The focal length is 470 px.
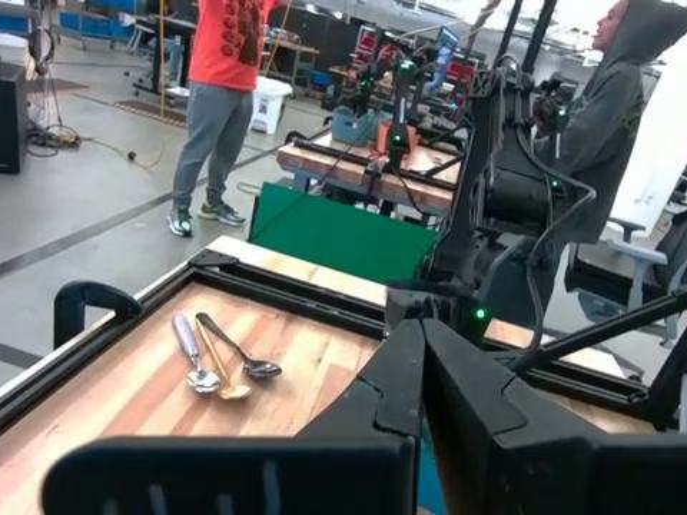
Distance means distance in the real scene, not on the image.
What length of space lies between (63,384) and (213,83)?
94.16 inches

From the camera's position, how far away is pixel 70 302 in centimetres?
58.8

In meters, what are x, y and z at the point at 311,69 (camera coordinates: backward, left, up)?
(-5.125, 0.340, 2.061)

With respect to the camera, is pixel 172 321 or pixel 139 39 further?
pixel 139 39

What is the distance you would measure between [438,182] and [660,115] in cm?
339.0

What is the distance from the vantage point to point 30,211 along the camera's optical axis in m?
2.751

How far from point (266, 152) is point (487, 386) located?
5.019 m

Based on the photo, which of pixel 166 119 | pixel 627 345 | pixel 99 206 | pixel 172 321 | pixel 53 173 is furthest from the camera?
pixel 166 119

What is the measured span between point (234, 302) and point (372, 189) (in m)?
1.099

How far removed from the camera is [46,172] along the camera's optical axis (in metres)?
3.308

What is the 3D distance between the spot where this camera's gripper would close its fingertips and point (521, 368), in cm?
62.9

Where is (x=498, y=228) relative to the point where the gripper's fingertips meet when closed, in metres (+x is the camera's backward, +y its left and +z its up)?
(-0.331, -0.132, 0.048)

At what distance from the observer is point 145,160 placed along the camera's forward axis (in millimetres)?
3967

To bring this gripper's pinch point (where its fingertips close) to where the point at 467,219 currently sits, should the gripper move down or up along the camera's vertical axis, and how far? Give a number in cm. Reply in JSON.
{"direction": "up", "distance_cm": 7.3}

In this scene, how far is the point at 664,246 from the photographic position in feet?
6.797

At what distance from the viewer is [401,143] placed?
5.939 ft

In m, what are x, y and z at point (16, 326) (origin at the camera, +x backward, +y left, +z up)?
(-1.862, 1.245, -0.266)

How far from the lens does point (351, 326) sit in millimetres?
709

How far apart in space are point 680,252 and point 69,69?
6.381 m

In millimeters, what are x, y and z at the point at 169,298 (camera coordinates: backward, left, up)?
(-678, 245, -58)

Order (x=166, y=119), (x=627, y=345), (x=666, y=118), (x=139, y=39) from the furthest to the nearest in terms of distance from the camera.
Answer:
(x=139, y=39)
(x=166, y=119)
(x=666, y=118)
(x=627, y=345)

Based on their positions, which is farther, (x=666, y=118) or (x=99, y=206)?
(x=666, y=118)

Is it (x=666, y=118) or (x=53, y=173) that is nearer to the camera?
(x=53, y=173)

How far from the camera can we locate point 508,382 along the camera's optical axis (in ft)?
0.231

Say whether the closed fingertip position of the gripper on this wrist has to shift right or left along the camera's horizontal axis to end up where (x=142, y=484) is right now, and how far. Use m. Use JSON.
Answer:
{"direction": "left", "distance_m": 0.035}

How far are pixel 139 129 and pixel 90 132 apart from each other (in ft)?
1.683

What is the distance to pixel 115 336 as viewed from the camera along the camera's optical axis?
572mm
